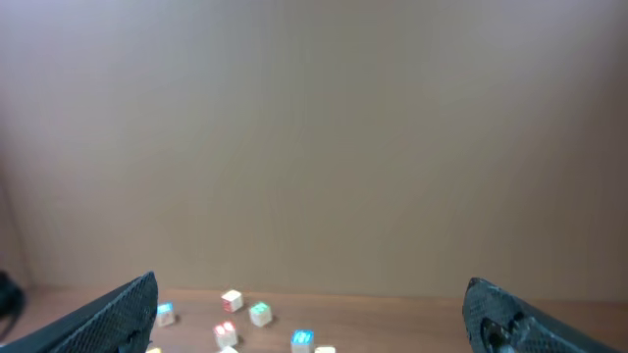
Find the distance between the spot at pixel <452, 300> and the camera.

61.2 centimeters

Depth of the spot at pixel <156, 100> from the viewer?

68.9 centimeters

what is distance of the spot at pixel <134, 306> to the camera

8.3 centimeters

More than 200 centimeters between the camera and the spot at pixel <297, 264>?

no

